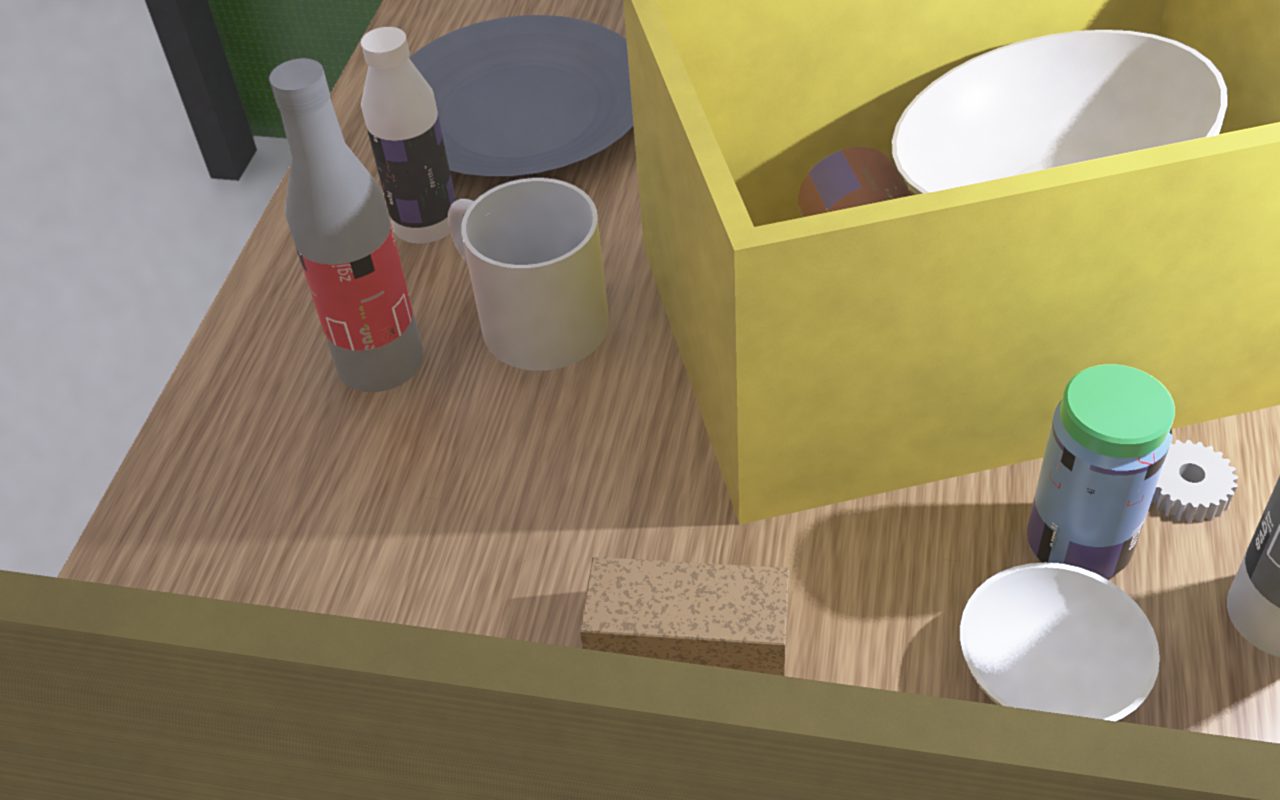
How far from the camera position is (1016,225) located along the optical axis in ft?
2.311

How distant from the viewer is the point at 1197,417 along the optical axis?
862mm

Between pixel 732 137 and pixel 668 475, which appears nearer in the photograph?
pixel 668 475

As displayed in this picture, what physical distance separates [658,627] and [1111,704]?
24.1cm

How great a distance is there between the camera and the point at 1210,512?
0.813 meters

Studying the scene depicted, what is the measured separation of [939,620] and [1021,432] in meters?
0.130

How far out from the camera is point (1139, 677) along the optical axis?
0.729m

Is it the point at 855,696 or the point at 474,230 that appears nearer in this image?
the point at 855,696

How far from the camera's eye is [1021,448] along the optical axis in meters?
0.844

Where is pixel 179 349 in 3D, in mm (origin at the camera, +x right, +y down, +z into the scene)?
(-719, -79, 2176)

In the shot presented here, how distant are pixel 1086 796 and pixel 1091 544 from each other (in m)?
0.349

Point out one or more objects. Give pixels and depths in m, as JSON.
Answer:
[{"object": "bottle", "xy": [406, 139], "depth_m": 0.958}]

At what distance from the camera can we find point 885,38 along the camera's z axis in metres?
0.907

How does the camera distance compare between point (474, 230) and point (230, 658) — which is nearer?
point (230, 658)

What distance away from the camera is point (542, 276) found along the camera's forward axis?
2.857 feet

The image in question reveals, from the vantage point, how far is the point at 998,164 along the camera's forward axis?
909 mm

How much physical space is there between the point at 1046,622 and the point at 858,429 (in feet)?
0.486

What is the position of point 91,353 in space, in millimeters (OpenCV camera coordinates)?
(-859, -73, 2183)
